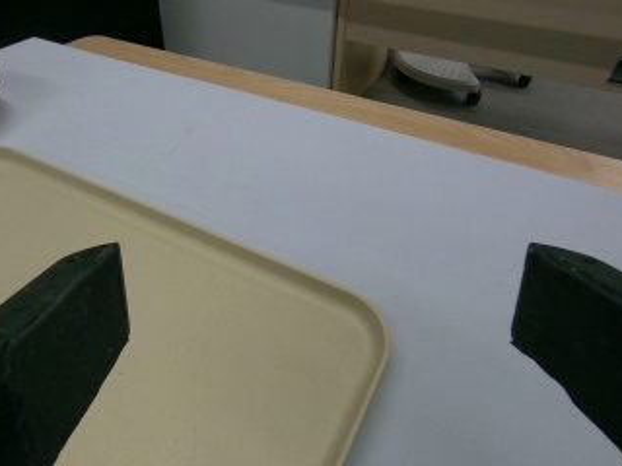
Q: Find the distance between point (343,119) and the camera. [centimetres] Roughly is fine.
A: 43
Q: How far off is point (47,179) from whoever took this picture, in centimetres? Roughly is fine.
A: 32
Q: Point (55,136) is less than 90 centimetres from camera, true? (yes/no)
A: Yes
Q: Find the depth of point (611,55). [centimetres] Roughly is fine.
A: 114
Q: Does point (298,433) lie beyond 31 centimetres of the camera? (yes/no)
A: No
